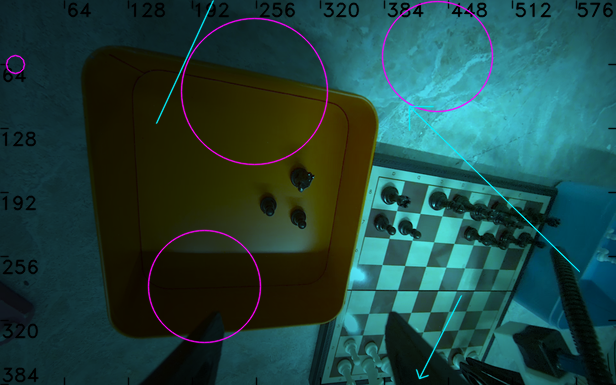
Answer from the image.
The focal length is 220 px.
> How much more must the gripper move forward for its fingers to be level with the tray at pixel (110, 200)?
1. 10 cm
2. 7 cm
2.
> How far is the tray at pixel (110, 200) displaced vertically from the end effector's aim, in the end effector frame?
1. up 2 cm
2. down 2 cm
1.
